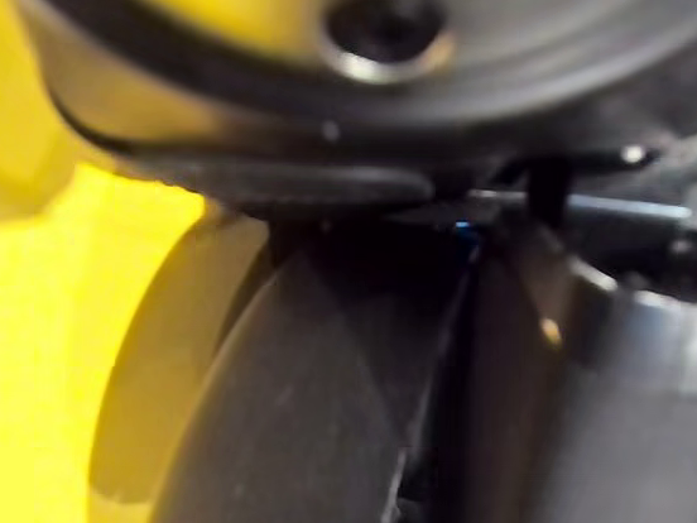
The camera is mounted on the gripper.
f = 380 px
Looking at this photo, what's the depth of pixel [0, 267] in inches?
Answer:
about 3.9 inches
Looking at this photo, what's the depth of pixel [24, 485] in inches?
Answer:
about 3.6 inches
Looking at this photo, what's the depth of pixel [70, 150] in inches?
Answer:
about 5.4 inches
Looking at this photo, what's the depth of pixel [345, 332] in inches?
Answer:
about 2.4 inches
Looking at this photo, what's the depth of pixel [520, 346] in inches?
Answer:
about 1.9 inches
